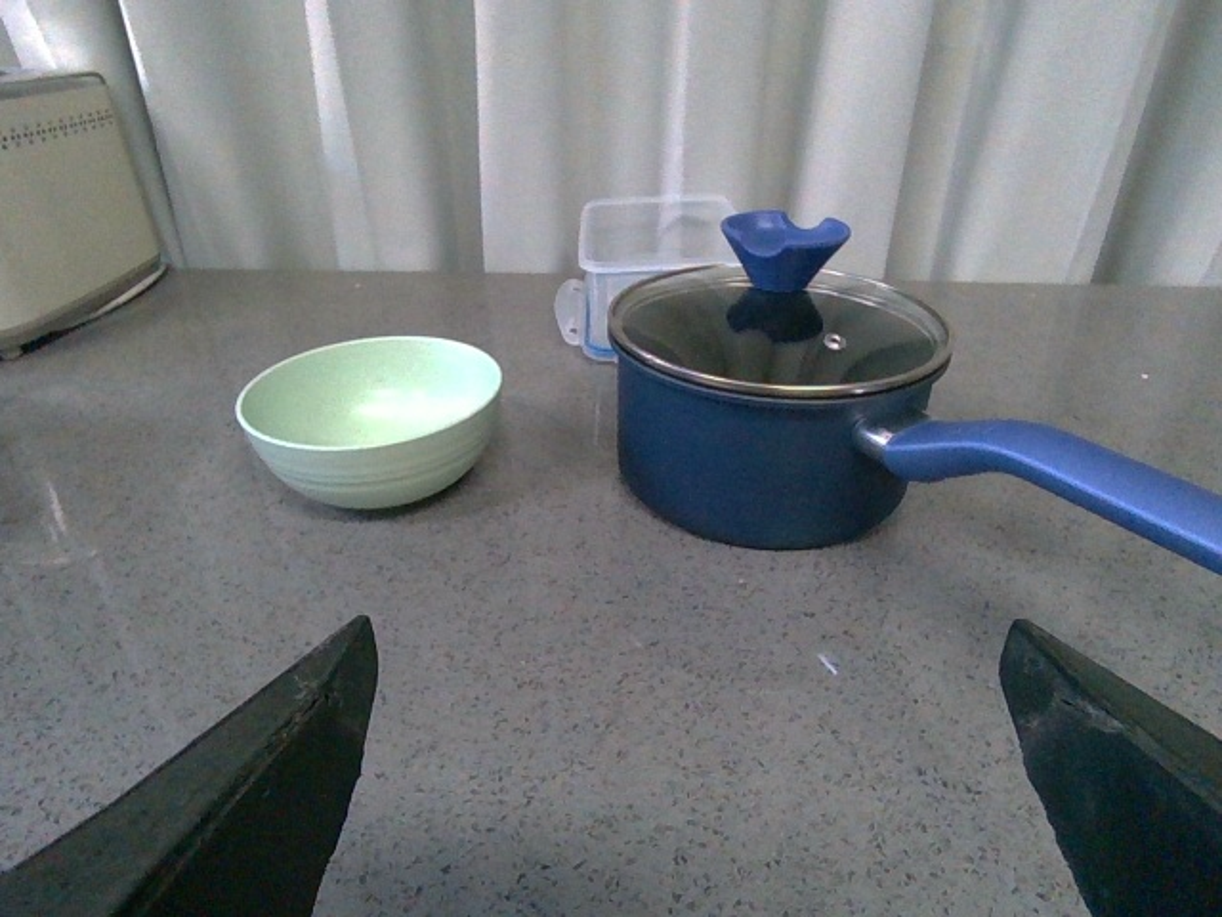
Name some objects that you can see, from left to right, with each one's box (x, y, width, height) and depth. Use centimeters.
white curtain: [0, 0, 1222, 285]; 68.5 cm
beige toaster: [0, 71, 164, 286]; 62.0 cm
light green bowl: [235, 336, 267, 172]; 45.7 cm
clear plastic container: [554, 195, 183, 166]; 73.3 cm
blue pot with lid: [609, 210, 613, 363]; 31.9 cm

